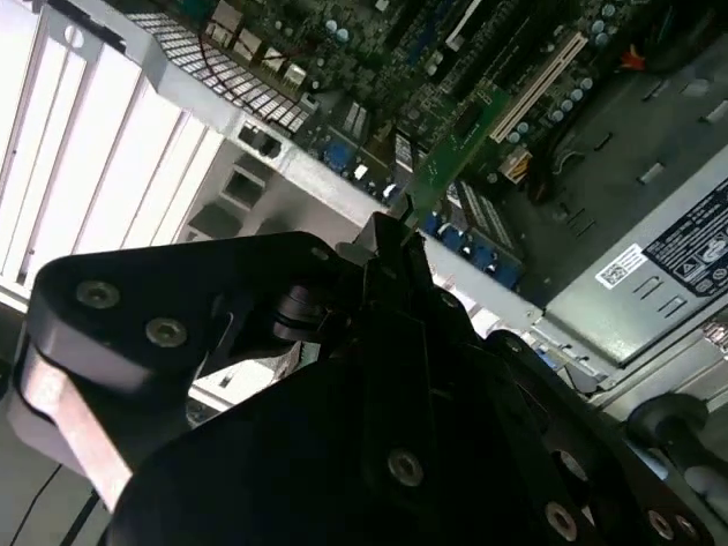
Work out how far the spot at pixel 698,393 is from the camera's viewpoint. Approximately 489 mm
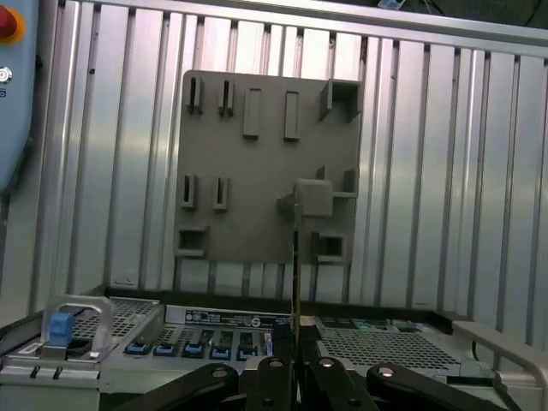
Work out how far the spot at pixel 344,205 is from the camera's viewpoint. Approximately 398 mm
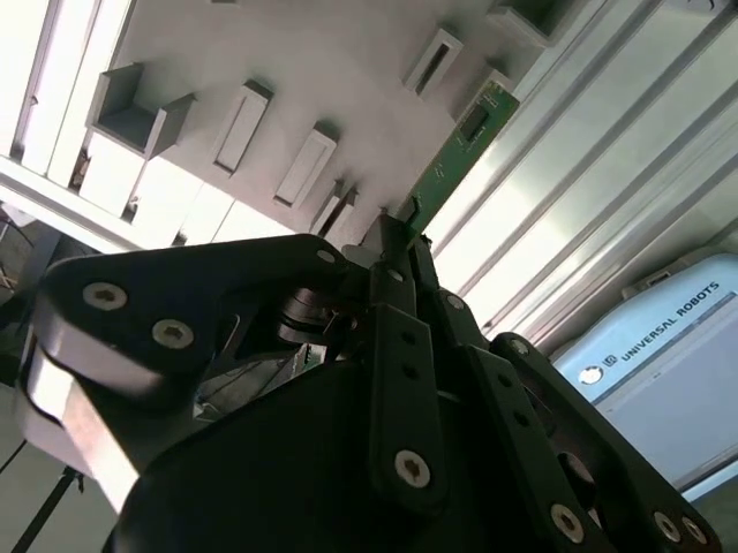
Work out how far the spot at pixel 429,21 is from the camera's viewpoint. Approximately 252 mm
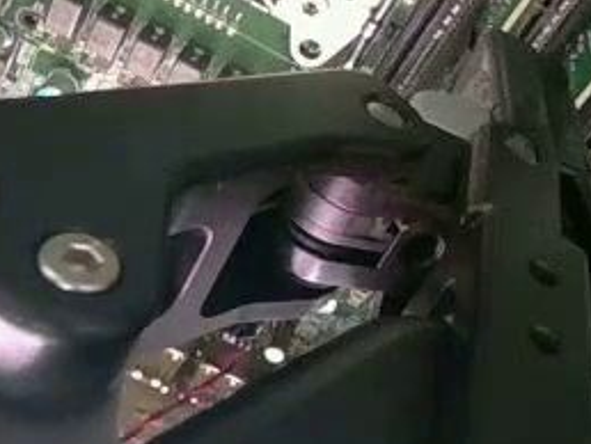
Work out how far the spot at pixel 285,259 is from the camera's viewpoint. Approximately 114 mm
